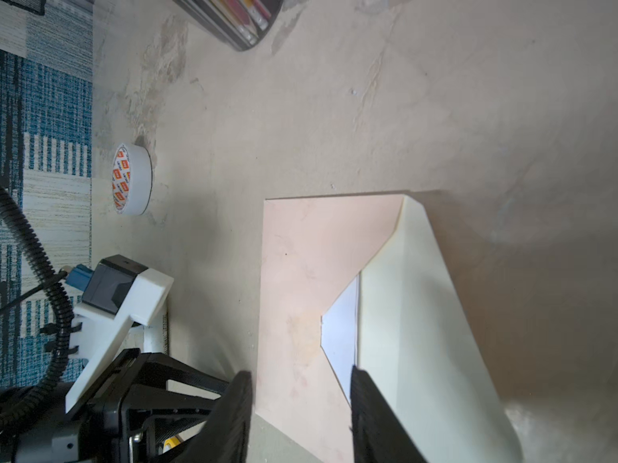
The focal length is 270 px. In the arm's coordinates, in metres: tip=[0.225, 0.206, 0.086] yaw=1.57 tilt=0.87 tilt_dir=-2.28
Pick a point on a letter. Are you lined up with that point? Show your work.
Letter: at (342, 328)
Spot straight below the gripper: (386, 339)
Error right in the picture ~ -0.028 m
Error up in the picture ~ 0.001 m
Picture right, in the arm's axes = (cos(yaw), sin(yaw)) = (cos(1.57), sin(1.57)) = (0.001, 1.000)
Picture up, in the arm's axes = (-sin(yaw), cos(yaw)) = (-1.000, 0.001)
Move = error right * picture right + error up * picture up = -0.028 * (0.001, 1.000) + 0.001 * (-1.000, 0.001) = (-0.001, -0.028) m
Target = tip + move = (0.225, 0.206) + (-0.001, -0.028) = (0.224, 0.178) m
Distance to move = sqrt((-0.001)**2 + (-0.028)**2) = 0.028 m
Lined up (within 0.02 m)? 0.028 >= 0.02, so no
